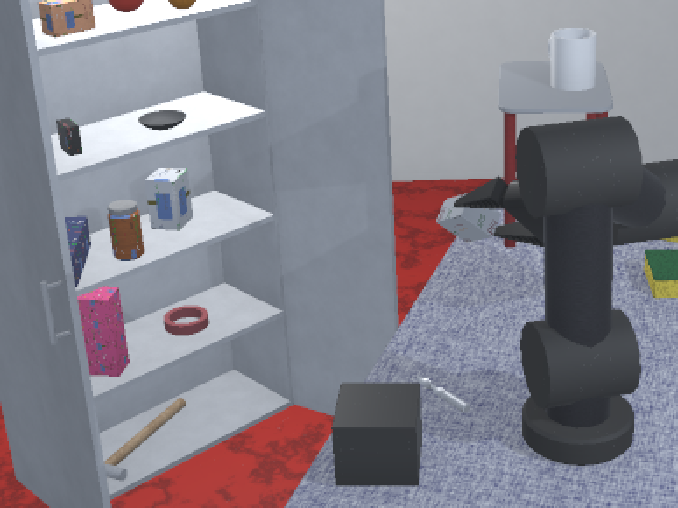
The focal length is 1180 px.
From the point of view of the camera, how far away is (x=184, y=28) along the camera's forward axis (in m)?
2.661

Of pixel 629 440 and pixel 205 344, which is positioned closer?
pixel 629 440

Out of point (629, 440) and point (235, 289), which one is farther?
point (235, 289)

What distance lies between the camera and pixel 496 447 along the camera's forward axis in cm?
137.2

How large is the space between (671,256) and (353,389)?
0.617 metres

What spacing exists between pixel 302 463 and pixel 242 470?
13.4 cm

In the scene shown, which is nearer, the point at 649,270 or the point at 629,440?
the point at 629,440

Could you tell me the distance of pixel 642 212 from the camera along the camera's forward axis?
4.514ft

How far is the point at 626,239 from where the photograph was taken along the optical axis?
1.437 meters

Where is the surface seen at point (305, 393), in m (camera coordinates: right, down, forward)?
(-0.079, 0.336, 2.868)

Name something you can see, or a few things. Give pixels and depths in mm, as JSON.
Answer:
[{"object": "mug", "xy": [573, 58], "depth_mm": 1791}, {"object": "box", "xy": [468, 221], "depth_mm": 1675}, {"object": "sponge", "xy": [670, 274], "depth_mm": 1671}]

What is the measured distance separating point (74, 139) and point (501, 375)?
1.198 m

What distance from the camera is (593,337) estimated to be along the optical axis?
1.290 metres

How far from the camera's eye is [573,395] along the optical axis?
1.303 m

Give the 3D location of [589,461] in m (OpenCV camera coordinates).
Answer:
(0.282, 0.234, 1.321)

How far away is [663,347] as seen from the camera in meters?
1.553

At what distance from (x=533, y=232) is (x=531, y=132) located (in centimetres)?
40.2

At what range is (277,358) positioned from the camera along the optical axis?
113.39 inches
